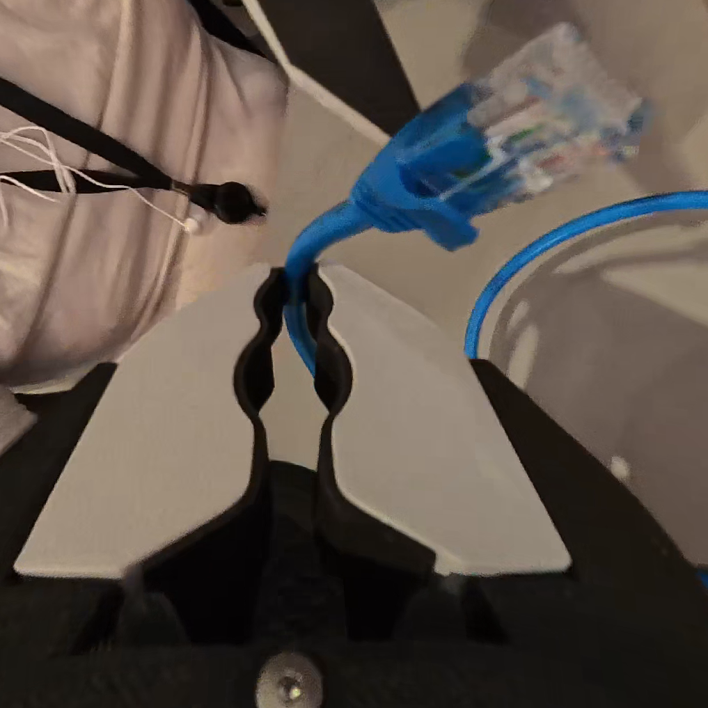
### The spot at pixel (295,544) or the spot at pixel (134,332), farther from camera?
The spot at pixel (134,332)

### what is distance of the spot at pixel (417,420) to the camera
8.7 centimeters

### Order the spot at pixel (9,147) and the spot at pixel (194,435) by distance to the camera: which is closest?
The spot at pixel (194,435)

